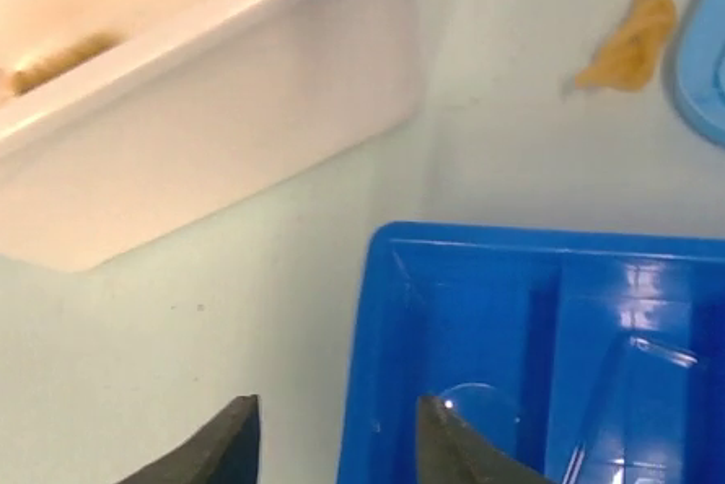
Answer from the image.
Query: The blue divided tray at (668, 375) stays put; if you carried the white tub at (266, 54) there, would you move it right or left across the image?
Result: right
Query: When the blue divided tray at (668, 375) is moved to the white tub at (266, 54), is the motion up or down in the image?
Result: up
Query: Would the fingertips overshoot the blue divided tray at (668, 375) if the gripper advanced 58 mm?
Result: No
